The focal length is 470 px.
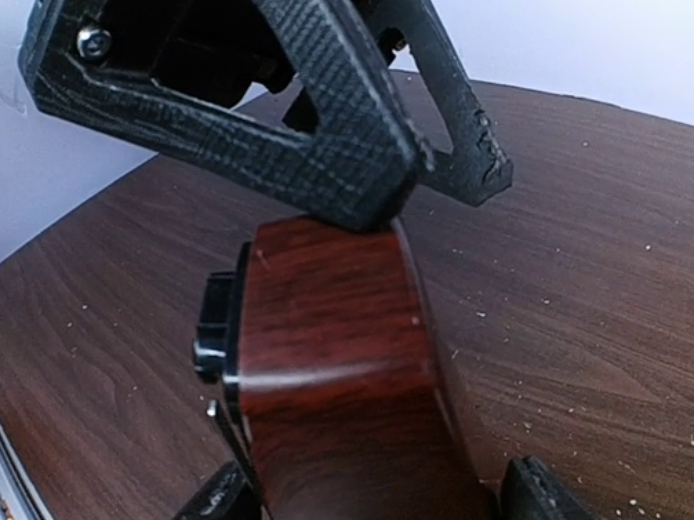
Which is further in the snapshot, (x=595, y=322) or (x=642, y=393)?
(x=595, y=322)

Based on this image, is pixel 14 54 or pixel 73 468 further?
pixel 14 54

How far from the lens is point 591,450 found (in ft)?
0.715

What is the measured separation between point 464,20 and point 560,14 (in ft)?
0.486

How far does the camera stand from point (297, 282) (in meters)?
0.063

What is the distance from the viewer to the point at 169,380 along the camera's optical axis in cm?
30.3

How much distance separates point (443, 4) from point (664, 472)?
2.118 feet

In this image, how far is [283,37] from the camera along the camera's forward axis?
63mm

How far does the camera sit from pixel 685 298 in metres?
0.279

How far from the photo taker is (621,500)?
19.2 centimetres

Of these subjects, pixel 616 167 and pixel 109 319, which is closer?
pixel 109 319

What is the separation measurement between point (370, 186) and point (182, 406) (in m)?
0.268

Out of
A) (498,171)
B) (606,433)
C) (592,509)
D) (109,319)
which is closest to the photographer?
(498,171)

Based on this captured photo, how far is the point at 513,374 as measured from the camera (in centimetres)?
26.7

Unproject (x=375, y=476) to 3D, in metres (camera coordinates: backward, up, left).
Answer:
(-0.061, -0.030, -0.004)

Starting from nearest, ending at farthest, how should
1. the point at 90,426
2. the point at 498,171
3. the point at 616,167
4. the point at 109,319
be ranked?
the point at 498,171 → the point at 90,426 → the point at 109,319 → the point at 616,167

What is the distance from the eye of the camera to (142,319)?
353 mm

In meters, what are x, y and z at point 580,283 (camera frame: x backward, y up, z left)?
(-0.312, -0.019, -0.169)

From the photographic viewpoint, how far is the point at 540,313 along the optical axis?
11.74 inches

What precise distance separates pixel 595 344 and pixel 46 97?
0.305 meters

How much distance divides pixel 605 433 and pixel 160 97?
263mm

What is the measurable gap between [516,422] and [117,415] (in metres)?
0.255

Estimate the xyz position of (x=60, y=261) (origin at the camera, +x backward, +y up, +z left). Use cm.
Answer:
(-43.7, -0.5, 30.6)
